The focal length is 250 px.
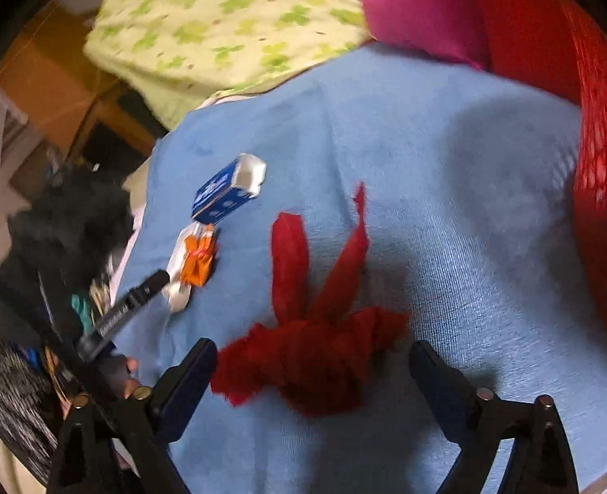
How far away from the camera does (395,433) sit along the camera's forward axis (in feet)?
0.312

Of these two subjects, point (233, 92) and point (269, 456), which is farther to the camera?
point (233, 92)

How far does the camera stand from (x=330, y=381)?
0.374 feet

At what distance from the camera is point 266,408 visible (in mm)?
140

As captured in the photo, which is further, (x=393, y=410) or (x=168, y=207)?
(x=168, y=207)

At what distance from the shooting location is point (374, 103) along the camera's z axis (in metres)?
0.249

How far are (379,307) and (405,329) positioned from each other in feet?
0.064

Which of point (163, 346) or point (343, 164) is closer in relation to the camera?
point (343, 164)

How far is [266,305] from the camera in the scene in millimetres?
185

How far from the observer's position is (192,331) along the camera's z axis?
22.6 cm

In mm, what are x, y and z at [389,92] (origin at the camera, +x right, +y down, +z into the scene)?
(102, -191, 250)

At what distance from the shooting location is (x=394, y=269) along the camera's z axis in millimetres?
143

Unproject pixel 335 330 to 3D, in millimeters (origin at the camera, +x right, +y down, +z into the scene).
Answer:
(17, 44, 128)

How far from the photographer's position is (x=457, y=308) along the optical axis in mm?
112

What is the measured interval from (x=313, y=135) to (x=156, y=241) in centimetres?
33.9

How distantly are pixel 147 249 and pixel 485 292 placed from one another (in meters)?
0.511

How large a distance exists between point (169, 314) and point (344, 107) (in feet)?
1.094
